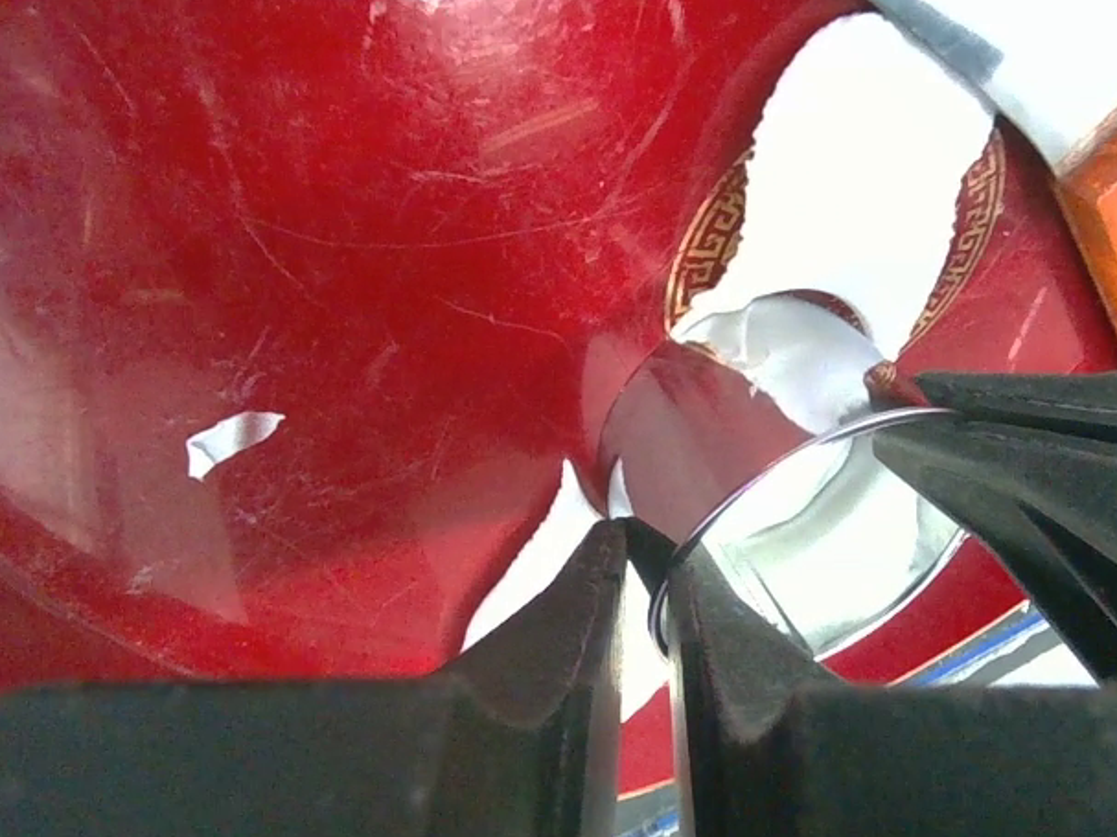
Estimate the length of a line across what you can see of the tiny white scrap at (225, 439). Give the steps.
Actual span ≈ 1.4 cm
Endpoints: (187, 464), (268, 412)
Span in the image = sqrt((268 - 187)^2 + (464 - 412)^2) = 96 px
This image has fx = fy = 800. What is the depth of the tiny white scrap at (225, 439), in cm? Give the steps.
Depth = focal length * actual span / span in the image = 800 * 1.4 / 96 = 11.7 cm
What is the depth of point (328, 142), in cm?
9.2
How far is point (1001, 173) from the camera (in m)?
0.14
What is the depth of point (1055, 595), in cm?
13.4
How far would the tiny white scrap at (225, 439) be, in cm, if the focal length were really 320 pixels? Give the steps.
Depth = focal length * actual span / span in the image = 320 * 1.4 / 96 = 4.7 cm
